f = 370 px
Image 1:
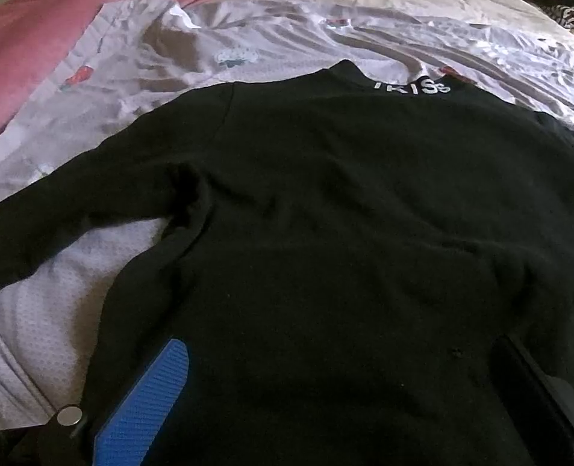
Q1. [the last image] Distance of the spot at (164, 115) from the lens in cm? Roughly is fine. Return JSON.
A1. {"answer_cm": 33}

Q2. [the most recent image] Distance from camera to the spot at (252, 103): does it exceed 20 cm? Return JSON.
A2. {"answer": true}

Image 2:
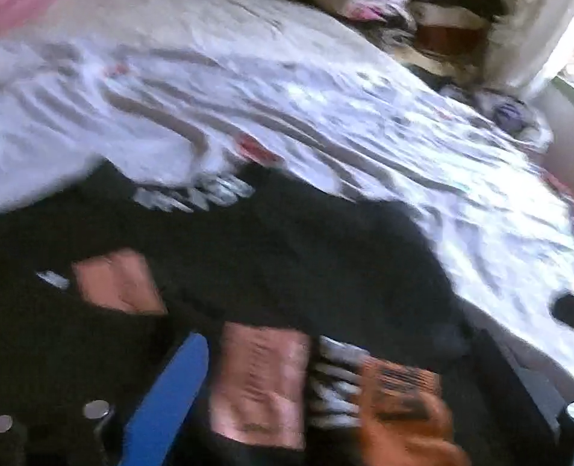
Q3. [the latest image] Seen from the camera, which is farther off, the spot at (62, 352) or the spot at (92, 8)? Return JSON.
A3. {"answer": "spot at (92, 8)"}

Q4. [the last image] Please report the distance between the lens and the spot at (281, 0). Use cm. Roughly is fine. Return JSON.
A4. {"answer_cm": 149}

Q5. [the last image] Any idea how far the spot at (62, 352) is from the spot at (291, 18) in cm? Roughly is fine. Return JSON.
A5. {"answer_cm": 132}

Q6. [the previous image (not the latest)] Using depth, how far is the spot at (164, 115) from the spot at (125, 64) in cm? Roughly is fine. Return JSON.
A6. {"answer_cm": 28}

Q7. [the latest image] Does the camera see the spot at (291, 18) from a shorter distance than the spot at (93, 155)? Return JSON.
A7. {"answer": false}

